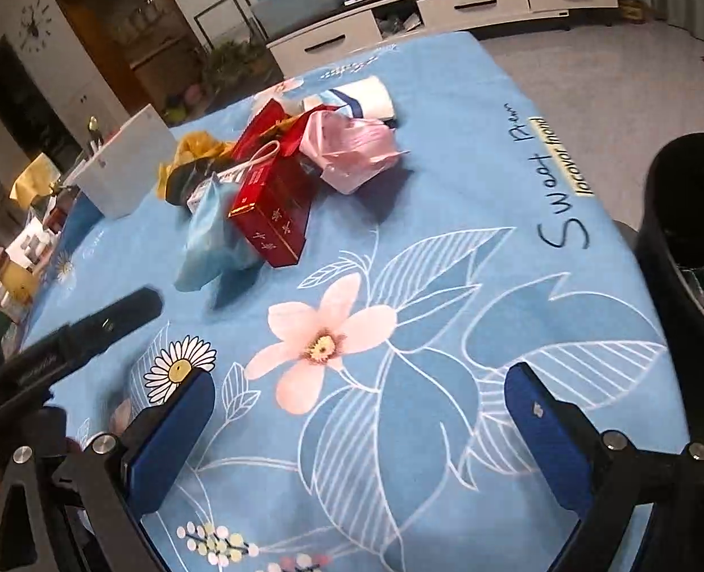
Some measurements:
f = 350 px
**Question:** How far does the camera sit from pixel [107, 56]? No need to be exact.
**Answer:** Roughly 181 centimeters from the viewpoint.

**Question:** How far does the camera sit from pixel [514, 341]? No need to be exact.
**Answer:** Roughly 15 centimeters from the viewpoint.

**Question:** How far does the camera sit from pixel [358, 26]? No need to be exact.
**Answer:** Roughly 144 centimeters from the viewpoint.

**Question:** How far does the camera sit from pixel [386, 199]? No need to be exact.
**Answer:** Roughly 25 centimeters from the viewpoint.

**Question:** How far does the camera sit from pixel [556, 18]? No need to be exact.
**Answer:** Roughly 123 centimeters from the viewpoint.

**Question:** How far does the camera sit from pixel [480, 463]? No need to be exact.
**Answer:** Roughly 13 centimeters from the viewpoint.

